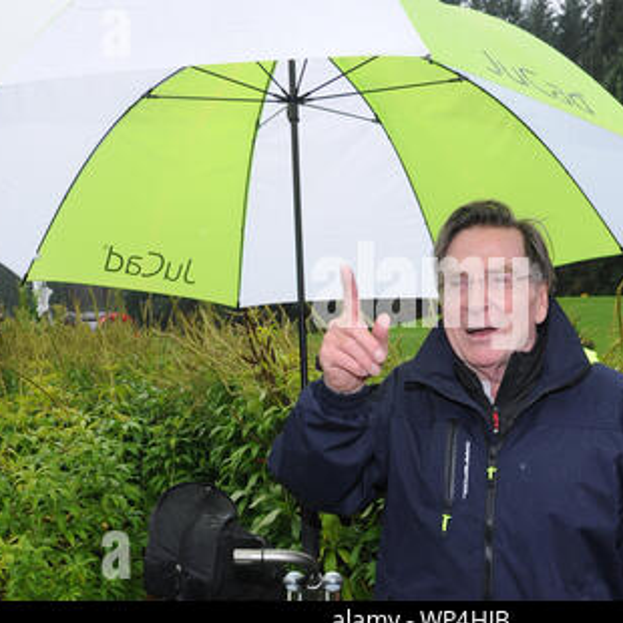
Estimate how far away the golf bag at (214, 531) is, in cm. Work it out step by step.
Edge pixels: (142, 569), (280, 569)
True size ≈ 29.5 cm
Apparent size = 280 - 142 = 138 px
Focal length ≈ 930 px
Depth = focal length * true size / apparent size = 930 * 29.5 / 138 = 198.8 cm
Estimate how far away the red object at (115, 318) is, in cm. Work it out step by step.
Edge pixels: (97, 319), (130, 316)
True size ≈ 23.9 cm
Apparent size = sqrt((130 - 97)^2 + (319 - 316)^2) = 33 px
Depth = focal length * true size / apparent size = 930 * 23.9 / 33 = 673.5 cm
